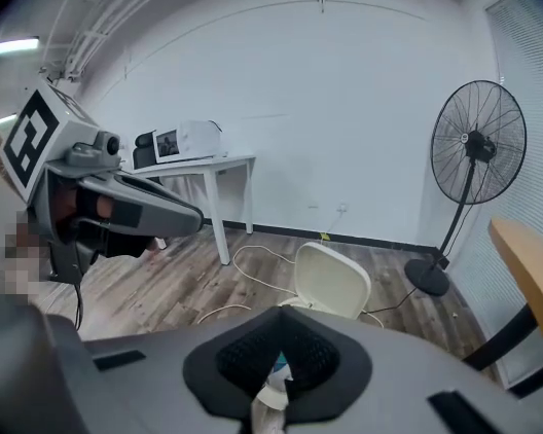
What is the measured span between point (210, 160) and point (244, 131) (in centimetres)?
65.8

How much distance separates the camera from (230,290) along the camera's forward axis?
3.244ft

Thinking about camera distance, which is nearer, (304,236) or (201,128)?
(201,128)

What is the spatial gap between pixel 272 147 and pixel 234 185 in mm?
535

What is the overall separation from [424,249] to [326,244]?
1094 millimetres

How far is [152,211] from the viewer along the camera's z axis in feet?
0.338

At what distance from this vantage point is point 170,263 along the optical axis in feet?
4.051

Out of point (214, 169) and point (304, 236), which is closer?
point (214, 169)

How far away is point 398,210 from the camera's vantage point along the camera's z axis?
1180 mm

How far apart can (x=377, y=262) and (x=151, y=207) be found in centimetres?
153.8

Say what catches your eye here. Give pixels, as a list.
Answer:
- lid (331, 279)

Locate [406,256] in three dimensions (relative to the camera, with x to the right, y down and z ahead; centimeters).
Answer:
(133.5, 37.0, 120.0)

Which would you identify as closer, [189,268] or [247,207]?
[189,268]

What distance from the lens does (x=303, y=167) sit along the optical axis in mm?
1316

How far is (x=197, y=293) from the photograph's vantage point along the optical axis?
95.3 centimetres

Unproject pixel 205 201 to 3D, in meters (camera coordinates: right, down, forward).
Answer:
(-0.776, -0.193, 1.765)

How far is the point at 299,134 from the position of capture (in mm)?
1217

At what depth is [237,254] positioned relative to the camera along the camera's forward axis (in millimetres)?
1356
